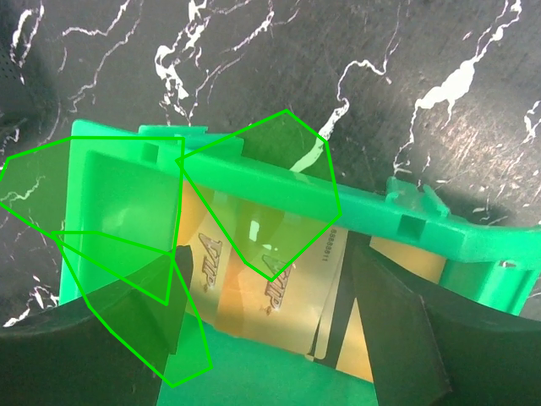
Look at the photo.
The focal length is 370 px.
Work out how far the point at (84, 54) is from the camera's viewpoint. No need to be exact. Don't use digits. twenty-two centimetres
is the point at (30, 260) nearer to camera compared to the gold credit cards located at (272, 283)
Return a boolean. false
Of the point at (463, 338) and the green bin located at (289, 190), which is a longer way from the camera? the green bin located at (289, 190)
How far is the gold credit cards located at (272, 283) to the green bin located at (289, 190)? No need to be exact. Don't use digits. nine centimetres
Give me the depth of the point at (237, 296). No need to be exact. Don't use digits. twenty centimetres
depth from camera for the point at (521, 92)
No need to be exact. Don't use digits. sixteen centimetres
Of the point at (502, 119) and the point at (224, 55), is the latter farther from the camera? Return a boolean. true
